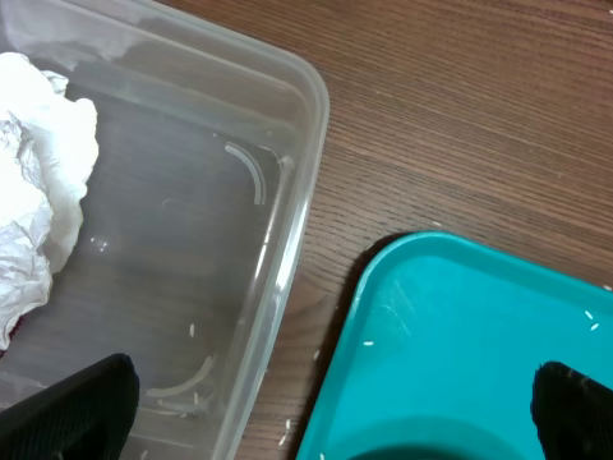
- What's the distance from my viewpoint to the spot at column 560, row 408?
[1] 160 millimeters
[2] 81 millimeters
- 2
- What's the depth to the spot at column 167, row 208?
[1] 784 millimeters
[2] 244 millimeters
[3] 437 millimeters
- 2
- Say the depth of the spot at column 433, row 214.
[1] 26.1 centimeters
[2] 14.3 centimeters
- 1
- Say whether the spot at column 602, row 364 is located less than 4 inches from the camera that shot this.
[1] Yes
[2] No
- 2
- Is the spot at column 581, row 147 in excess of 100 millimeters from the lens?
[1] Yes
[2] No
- 1
